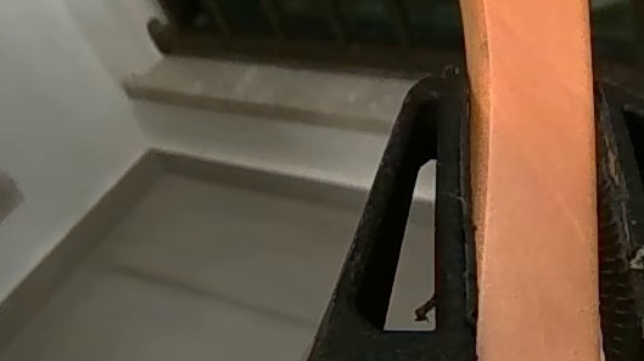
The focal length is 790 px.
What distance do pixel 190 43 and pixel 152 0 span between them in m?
0.11

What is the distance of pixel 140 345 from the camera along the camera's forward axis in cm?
147.8

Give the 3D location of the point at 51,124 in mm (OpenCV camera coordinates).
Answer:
(-493, -109, 1591)

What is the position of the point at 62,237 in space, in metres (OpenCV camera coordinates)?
(-0.485, 0.106, 1.650)

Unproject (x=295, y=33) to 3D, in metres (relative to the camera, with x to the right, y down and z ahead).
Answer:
(-0.040, -0.258, 1.397)

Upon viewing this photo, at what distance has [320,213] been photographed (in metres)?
1.55

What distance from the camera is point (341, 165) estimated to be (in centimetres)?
146.1

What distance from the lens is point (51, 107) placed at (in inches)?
62.31

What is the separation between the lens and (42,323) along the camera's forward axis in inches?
63.38

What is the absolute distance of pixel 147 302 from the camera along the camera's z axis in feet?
5.08

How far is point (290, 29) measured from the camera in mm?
1392

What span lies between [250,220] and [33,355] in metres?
0.44

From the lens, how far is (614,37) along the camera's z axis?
1054 millimetres

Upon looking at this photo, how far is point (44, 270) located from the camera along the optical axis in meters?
1.63
